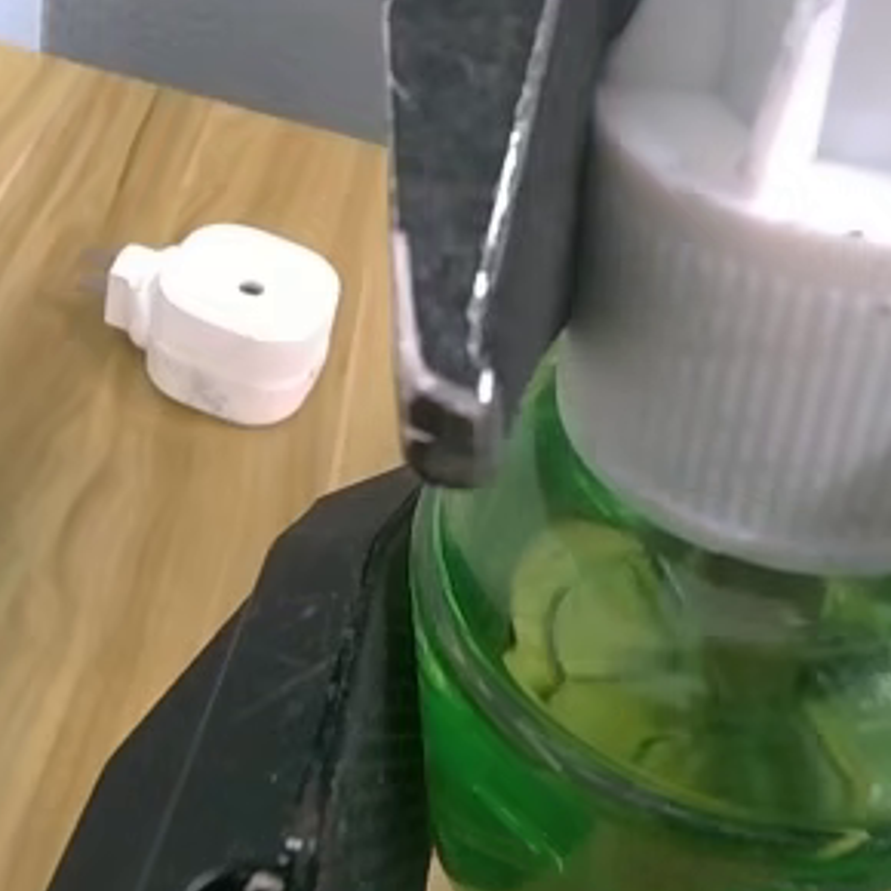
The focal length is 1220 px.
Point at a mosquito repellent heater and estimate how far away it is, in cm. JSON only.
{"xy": [222, 324], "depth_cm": 37.8}
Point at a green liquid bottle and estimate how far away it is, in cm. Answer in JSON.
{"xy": [763, 714], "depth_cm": 6.2}
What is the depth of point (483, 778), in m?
0.068
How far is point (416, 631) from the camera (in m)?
0.075
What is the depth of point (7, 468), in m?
0.358
